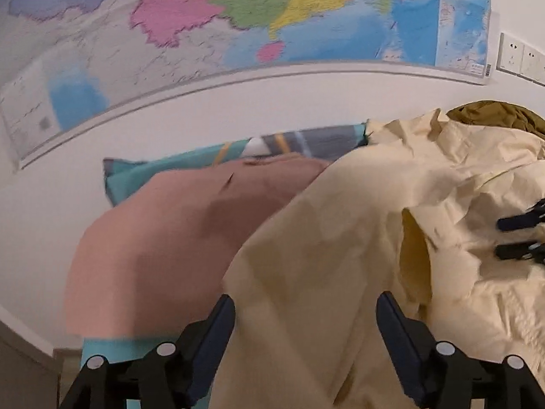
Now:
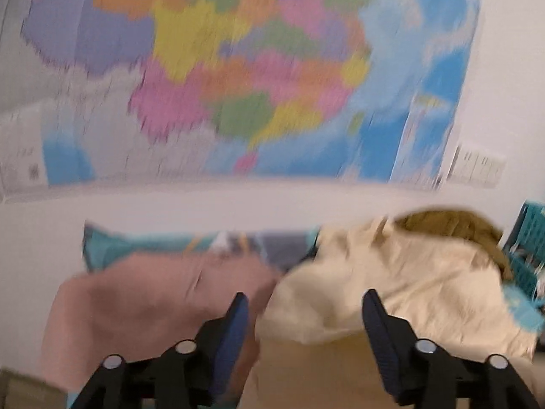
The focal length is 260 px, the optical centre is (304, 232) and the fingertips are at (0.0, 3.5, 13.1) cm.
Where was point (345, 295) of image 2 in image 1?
[406, 187]
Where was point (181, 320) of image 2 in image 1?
[215, 232]
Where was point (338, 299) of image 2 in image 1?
[399, 192]
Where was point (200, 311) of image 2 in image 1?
[235, 217]
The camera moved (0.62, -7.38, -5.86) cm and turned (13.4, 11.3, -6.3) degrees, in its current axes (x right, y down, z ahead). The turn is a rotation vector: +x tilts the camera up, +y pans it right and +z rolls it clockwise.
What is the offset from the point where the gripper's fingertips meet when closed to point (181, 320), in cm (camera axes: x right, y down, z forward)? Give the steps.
Same point in image 1: (215, 232)
Lens distortion: too large to triangulate
Depth by eye ≈ 28.1 cm
Right of the camera ≈ -15.1 cm
Down from the camera ≈ 10.8 cm
Offset = (right, down, depth) − fingertips = (-15.1, 10.8, 28.1) − (0.0, 3.5, 13.1) = (-15.1, 7.3, 15.0) cm
Between the fingers? no
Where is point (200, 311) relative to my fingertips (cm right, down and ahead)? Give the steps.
Same point in image 1: (235, 217)
Lens distortion: too large to triangulate
Depth by eye ≈ 29.3 cm
Right of the camera ≈ -12.8 cm
Down from the camera ≈ 9.7 cm
Offset = (right, down, depth) − fingertips = (-12.8, 9.7, 29.3) − (0.0, 3.5, 13.1) = (-12.8, 6.2, 16.2) cm
Between the fingers? no
